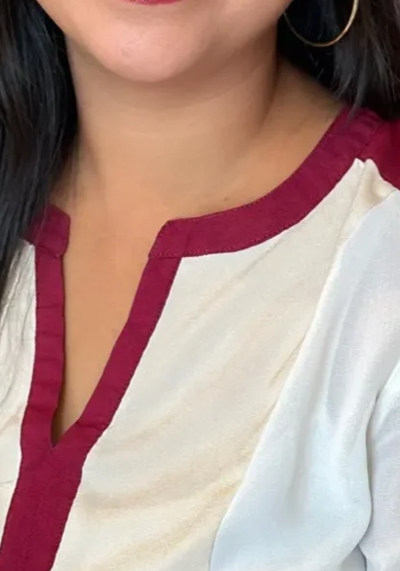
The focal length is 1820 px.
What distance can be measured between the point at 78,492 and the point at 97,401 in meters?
0.06

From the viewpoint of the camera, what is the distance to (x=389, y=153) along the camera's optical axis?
1.14 meters

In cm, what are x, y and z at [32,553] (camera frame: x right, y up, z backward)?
(-10, -16, -109)

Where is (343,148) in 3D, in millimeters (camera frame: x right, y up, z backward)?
(91, 87, -1149)

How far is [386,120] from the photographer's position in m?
1.19

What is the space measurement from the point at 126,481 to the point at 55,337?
124 mm

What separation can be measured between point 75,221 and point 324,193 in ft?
0.63

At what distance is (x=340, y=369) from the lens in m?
1.07

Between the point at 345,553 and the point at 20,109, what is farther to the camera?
the point at 20,109

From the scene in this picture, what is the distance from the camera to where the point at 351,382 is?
1068mm

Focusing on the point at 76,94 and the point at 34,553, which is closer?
the point at 34,553

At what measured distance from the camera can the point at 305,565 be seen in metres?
1.07

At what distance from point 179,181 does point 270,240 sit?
9 centimetres

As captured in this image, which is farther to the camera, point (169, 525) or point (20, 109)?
point (20, 109)

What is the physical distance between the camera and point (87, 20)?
3.68 feet

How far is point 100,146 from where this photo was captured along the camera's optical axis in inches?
48.2

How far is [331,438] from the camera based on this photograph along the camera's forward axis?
1070mm

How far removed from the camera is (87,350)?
1.17 meters

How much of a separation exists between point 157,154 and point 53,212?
9 centimetres

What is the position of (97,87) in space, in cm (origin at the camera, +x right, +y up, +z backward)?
(-7, 13, -120)

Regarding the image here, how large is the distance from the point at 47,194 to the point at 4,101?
75mm
